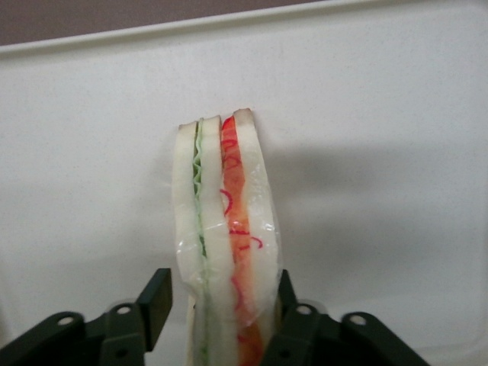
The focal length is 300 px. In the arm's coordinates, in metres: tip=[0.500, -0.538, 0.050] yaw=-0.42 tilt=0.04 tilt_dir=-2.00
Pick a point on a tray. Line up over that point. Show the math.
Tray: pixel (367, 91)
Spot straight below the gripper: (224, 281)
Gap right in the picture: about 0.090 m
Gap up in the picture: about 0.104 m
Picture right, in the arm's axes = (cos(yaw), sin(yaw)) = (cos(-0.42), sin(-0.42)) = (0.913, -0.408)
Picture up, in the arm's axes = (-sin(yaw), cos(yaw)) = (0.408, 0.913)
Move = gap right * picture right + gap up * picture up = 0.090 * (0.913, -0.408) + 0.104 * (0.408, 0.913) = (0.125, 0.058) m
Goal = tip + move = (0.500, -0.538) + (0.125, 0.058) = (0.625, -0.480) m
Length of the move = sqrt(0.125^2 + 0.058^2) = 0.138 m
Lined up before the move (within 0.02 m)? 0.138 >= 0.02, so no
